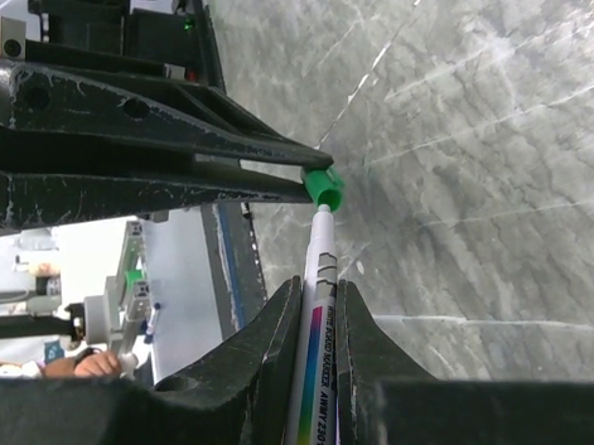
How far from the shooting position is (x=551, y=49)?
15.8 centimetres

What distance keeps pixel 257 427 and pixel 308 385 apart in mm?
36

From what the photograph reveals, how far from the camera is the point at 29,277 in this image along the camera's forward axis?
7.949 ft

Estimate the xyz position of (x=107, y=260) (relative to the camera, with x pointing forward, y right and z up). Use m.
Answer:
(1.836, -0.677, -0.137)

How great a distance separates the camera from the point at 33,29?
17.76 inches

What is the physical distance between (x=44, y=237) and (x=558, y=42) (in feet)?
8.79

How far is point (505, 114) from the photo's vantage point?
0.18 meters

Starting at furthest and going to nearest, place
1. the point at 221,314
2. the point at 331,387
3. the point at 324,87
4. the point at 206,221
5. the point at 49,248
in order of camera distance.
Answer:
1. the point at 49,248
2. the point at 206,221
3. the point at 221,314
4. the point at 324,87
5. the point at 331,387

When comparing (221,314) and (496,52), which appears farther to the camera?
(221,314)

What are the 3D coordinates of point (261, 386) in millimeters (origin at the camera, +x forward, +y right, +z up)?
(76, -5, -25)

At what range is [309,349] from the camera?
113mm

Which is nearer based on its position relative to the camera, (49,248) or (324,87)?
(324,87)

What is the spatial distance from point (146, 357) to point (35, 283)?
1.77 meters

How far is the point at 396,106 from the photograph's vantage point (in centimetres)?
23.5

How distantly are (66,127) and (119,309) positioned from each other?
38.70 inches

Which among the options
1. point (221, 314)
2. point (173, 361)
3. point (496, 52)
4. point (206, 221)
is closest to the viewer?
point (496, 52)

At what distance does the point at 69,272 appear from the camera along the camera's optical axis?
2274mm

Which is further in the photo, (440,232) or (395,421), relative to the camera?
(440,232)

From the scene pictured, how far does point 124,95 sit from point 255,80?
22.9 cm

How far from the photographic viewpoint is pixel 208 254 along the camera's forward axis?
1.711ft

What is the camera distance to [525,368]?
0.17 metres

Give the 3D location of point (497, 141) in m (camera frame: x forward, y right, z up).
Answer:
(0.179, 0.074, 0.030)

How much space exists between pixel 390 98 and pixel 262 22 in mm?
191
